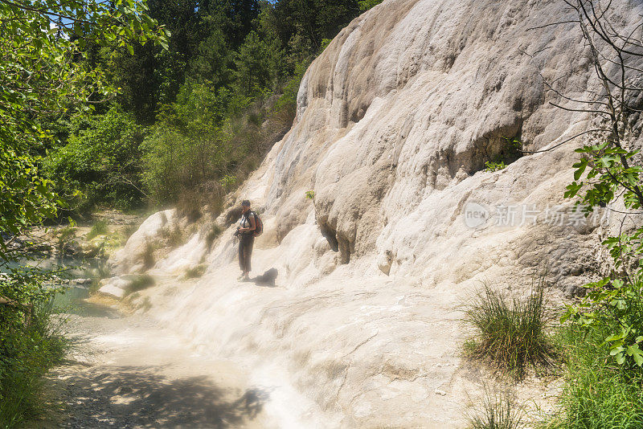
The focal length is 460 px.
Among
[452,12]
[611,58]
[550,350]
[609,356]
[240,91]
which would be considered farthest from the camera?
[240,91]

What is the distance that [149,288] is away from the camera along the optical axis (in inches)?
542

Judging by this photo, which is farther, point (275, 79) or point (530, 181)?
point (275, 79)

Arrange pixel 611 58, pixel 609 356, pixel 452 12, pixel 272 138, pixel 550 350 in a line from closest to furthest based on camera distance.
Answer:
pixel 609 356 < pixel 550 350 < pixel 611 58 < pixel 452 12 < pixel 272 138

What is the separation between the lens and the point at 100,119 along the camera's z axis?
1136 inches

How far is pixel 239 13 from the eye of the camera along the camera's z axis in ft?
136

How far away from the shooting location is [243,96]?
25.9 metres

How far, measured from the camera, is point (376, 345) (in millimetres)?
4984

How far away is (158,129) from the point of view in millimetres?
25281

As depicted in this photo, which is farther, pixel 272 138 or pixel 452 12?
pixel 272 138

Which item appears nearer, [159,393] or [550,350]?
[550,350]

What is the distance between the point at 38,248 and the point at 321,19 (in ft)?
92.9

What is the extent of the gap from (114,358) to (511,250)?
21.9ft

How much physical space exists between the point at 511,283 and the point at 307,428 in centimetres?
272

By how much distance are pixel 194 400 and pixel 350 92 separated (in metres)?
9.59

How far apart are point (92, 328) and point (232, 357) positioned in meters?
4.92

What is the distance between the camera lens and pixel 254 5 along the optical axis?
42344mm

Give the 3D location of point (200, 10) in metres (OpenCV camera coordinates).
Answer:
(-10.72, -18.06, 40.84)

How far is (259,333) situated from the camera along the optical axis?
301 inches

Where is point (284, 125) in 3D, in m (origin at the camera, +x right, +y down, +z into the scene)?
(-1.75, -4.17, 21.61)

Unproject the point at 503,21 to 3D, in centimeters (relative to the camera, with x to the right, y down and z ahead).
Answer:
(313, -332, 792)

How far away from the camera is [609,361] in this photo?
11.3 ft

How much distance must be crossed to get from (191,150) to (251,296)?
41.7 feet
